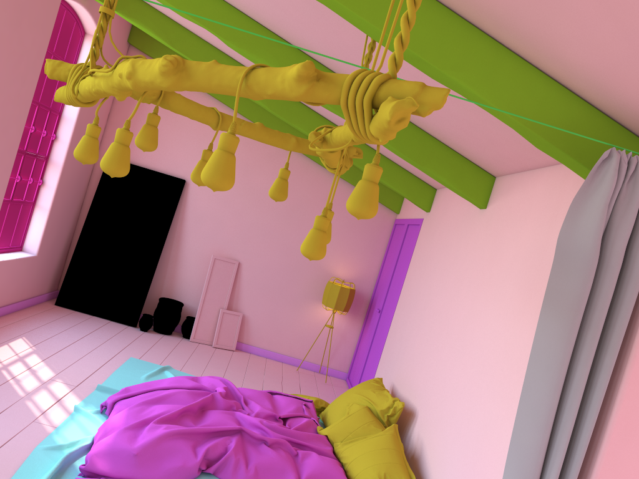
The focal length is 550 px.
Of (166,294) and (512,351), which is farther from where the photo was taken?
(166,294)

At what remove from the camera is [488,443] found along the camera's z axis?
135 inches

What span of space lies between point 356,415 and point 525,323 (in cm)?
198

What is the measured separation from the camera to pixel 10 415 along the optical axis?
4.26 metres

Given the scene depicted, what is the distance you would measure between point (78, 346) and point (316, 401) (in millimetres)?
2808

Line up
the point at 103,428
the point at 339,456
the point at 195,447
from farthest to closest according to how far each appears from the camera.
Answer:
the point at 339,456, the point at 103,428, the point at 195,447

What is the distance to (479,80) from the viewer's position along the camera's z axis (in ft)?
8.63

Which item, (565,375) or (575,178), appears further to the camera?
(575,178)

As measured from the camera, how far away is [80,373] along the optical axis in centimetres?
552

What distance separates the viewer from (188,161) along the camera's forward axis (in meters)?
8.15

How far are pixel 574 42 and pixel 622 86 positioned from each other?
0.31 m

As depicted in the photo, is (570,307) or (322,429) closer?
(570,307)

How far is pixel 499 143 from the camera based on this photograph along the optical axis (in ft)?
12.8

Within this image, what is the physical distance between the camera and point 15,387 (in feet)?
15.7

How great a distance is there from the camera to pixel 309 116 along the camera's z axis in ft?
20.9

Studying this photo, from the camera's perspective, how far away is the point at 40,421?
170 inches

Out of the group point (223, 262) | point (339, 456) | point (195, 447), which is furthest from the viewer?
point (223, 262)

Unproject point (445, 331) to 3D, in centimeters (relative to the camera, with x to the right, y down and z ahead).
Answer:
(109, 74, 480)

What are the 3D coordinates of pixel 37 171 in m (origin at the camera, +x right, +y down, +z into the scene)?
(-3.49, -0.93, 6.86)

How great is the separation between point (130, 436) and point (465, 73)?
3.22m

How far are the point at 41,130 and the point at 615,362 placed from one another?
6531 mm

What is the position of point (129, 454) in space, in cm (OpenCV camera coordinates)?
(-127, 140, 370)

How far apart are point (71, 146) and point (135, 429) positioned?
443 centimetres
